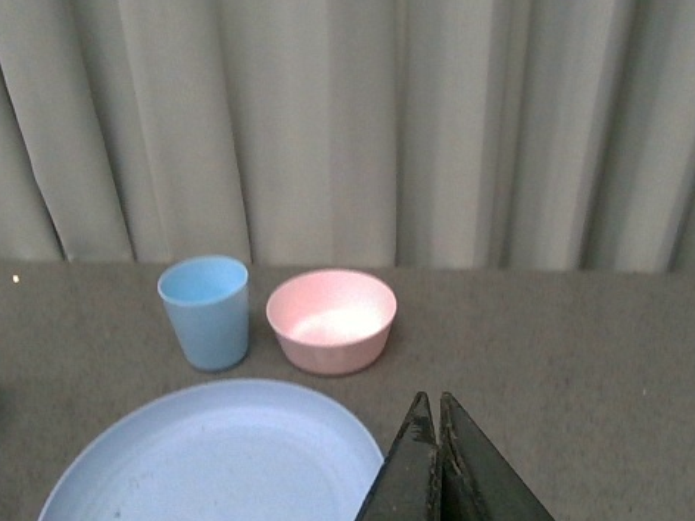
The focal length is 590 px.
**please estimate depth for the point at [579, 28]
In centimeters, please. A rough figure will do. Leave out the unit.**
56

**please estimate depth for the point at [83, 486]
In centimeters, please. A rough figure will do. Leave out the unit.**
40

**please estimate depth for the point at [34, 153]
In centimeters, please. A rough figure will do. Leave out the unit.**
63

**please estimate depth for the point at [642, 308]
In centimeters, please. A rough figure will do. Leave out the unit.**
60

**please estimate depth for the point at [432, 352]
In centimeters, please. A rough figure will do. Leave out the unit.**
55

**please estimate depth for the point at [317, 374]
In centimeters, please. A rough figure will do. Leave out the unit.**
53

